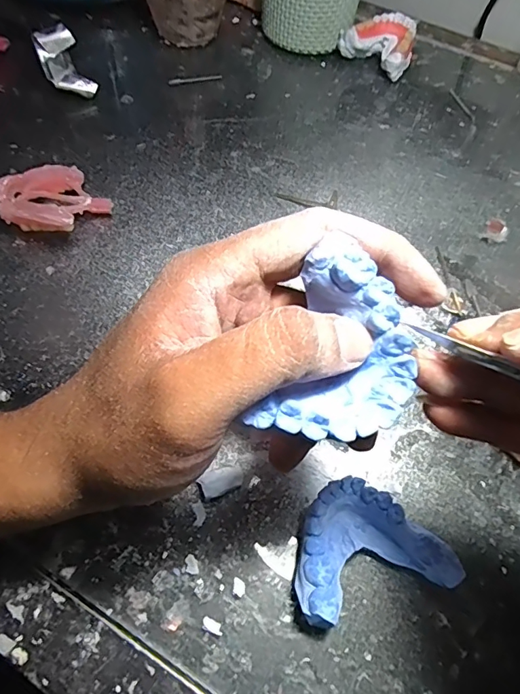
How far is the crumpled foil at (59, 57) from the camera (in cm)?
38.3
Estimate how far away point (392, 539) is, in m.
0.201
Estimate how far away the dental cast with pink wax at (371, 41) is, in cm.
43.4
